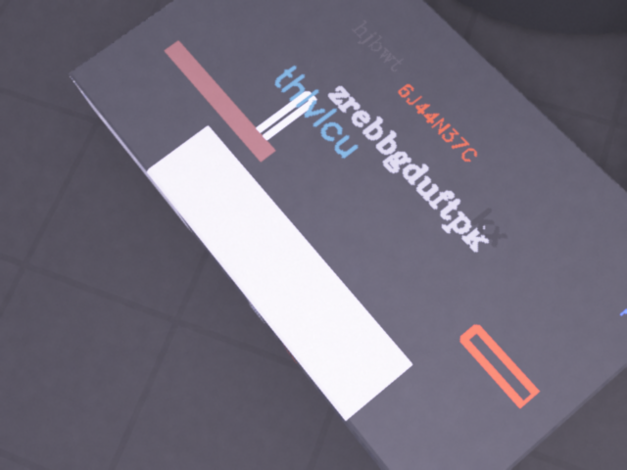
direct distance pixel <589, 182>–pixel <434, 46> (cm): 5.6
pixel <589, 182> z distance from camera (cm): 19.3
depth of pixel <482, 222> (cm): 19.1
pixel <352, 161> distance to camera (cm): 19.9
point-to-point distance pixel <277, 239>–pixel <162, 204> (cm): 4.8
